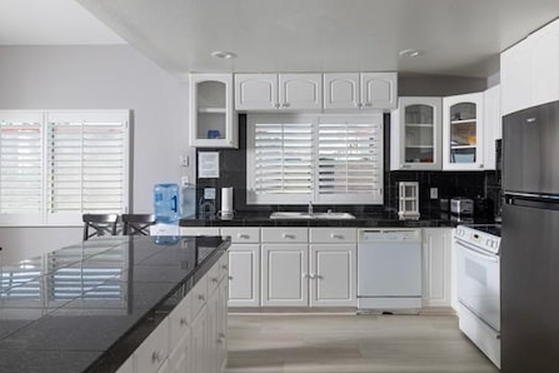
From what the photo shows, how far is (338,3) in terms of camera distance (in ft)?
6.80

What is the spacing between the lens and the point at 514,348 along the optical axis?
205cm

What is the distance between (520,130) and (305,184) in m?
2.30

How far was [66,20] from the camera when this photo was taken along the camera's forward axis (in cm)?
367

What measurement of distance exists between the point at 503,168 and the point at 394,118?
163 cm

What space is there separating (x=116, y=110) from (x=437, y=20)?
3309 millimetres

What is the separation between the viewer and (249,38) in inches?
105

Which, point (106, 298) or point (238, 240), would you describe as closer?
point (106, 298)

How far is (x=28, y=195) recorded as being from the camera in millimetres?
4137

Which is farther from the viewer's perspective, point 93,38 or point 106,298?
point 93,38

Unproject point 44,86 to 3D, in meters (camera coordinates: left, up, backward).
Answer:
(2.57, 1.10, -4.09)

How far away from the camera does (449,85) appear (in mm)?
3811

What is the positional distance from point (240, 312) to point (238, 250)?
0.58 meters

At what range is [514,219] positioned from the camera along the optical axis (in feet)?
6.58

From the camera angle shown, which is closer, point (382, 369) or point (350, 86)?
point (382, 369)

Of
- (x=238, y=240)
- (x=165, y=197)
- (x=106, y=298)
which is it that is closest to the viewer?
(x=106, y=298)

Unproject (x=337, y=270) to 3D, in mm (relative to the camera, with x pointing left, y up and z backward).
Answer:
(-535, -771, -3331)

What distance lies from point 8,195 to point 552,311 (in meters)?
4.95

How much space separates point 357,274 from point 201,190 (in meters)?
1.87

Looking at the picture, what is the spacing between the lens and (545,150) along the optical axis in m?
1.73

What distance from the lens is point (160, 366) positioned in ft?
4.01

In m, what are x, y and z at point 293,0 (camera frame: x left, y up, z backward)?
(-0.08, 1.07, -2.06)

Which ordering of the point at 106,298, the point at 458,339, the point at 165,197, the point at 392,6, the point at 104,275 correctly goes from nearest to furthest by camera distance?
the point at 106,298 → the point at 104,275 → the point at 392,6 → the point at 458,339 → the point at 165,197
